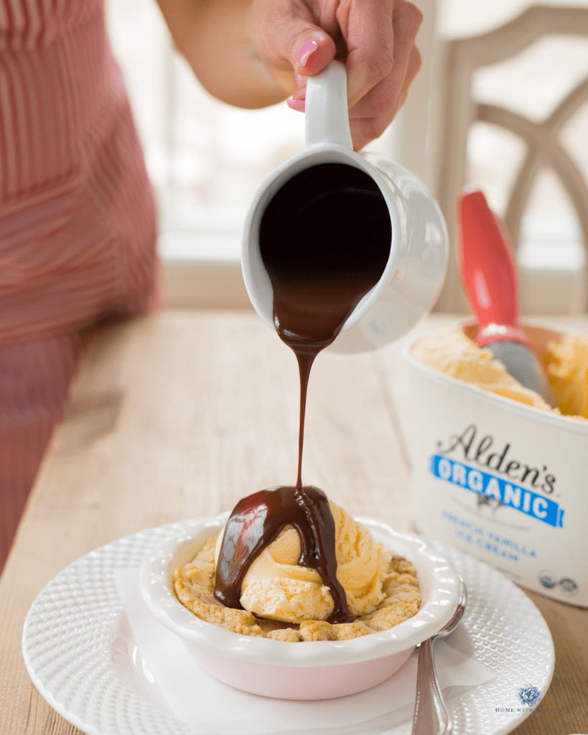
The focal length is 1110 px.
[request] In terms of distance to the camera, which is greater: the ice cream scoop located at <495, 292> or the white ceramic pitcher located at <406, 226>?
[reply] the ice cream scoop
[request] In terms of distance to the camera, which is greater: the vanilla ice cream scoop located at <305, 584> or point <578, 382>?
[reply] point <578, 382>
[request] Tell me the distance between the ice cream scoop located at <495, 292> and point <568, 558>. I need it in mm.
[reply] 148 millimetres
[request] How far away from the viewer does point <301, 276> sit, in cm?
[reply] 48.8 centimetres
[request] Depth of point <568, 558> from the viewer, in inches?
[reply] 19.7 inches
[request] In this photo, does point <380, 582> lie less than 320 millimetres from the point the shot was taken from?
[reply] no
